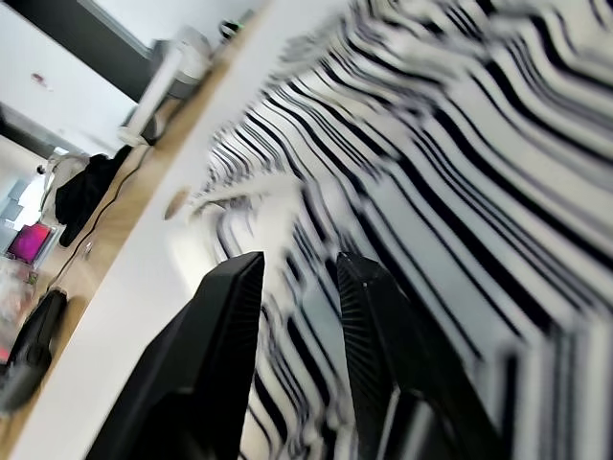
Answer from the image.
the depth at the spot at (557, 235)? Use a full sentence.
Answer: The spot at (557, 235) appears at a camera distance of 3.3in.
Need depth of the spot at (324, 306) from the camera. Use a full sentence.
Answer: Looking through the camera, the spot at (324, 306) is about 4.9in away.
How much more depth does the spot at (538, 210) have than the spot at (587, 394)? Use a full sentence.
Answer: The depth gap between the spot at (587, 394) and the farther spot at (538, 210) is 0.9in.
